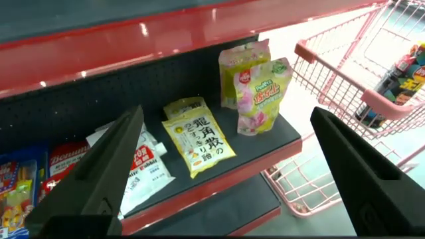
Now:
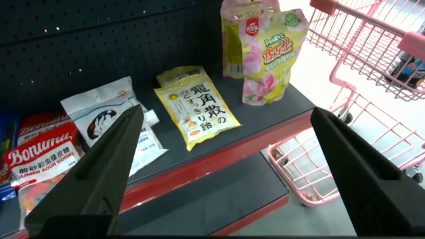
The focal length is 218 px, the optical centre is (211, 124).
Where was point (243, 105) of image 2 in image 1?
[238, 135]
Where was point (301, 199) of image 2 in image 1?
[292, 211]
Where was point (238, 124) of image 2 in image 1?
[234, 154]
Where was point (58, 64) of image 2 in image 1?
[82, 104]
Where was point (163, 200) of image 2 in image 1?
hidden
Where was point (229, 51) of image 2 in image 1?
[226, 88]
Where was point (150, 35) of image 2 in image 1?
[159, 76]
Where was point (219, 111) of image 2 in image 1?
[217, 143]
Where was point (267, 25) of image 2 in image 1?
[258, 73]
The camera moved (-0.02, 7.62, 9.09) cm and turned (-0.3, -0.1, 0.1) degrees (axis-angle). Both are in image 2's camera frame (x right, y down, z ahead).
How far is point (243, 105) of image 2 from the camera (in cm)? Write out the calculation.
Match in image 1: (238, 135)
Lens distortion: small
Without the rotation = (238, 135) rotated by (0.3, 0.1, -0.1) degrees = (238, 134)
Disparity in y = 134 - 105 = 29 px
Pixels from centre = 134 - 124 = 10 px
Depth = (focal length · move down - pixels from centre · move ahead) / disparity = (218 · 7.62 - 10 · 9.09) / 29 = (1661.16 - 90.9) / 29 = 1570.26 / 29 = 54.1 cm
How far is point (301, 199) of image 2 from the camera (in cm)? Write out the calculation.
Match in image 1: (292, 211)
Lens distortion: small
Without the rotation = (292, 211) rotated by (0.3, 0.1, -0.1) degrees = (292, 210)
Disparity in y = 210 - 199 = 11 px
Pixels from centre = 210 - 124 = 86 px
Depth = (focal length · move down - pixels from centre · move ahead) / disparity = (218 · 7.62 - 86 · 9.09) / 11 = (1661.16 - 781.74) / 11 = 879.42 / 11 = 79.9 cm
